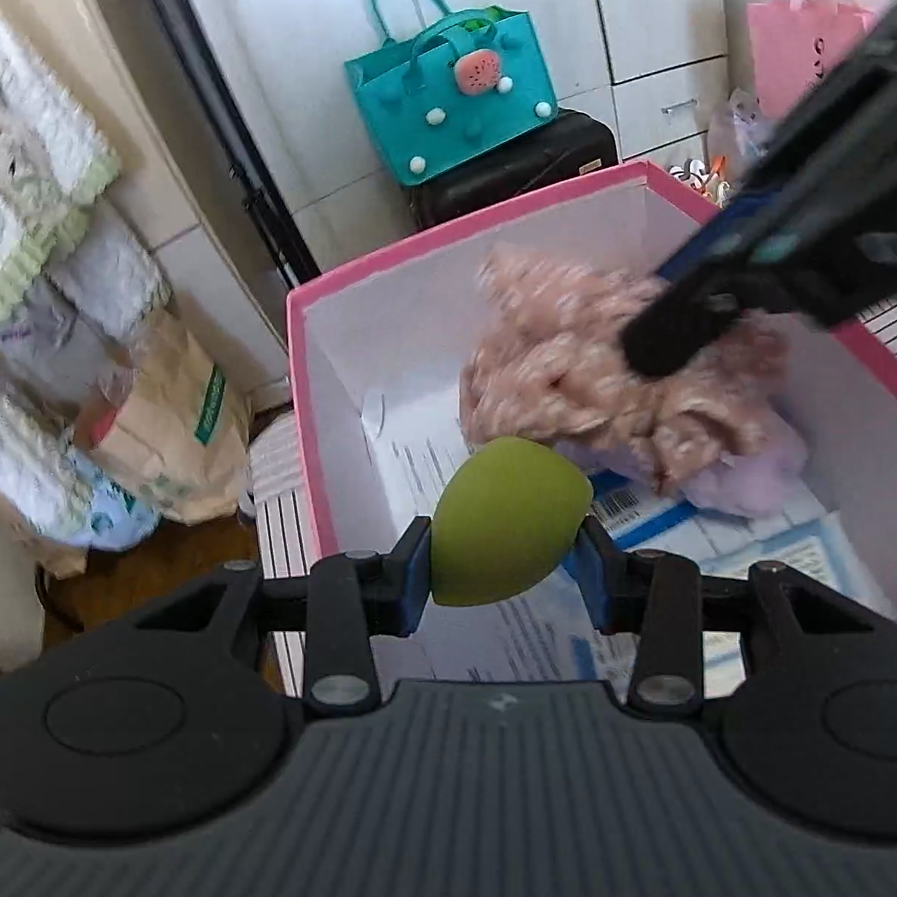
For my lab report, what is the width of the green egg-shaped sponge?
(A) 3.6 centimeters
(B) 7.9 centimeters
(A) 3.6 centimeters
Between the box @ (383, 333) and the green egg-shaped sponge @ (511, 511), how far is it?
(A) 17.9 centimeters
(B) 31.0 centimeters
(A) 17.9 centimeters
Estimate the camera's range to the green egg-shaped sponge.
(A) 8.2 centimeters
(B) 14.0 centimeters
(B) 14.0 centimeters
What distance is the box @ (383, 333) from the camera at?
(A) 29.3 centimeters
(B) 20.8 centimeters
(A) 29.3 centimeters
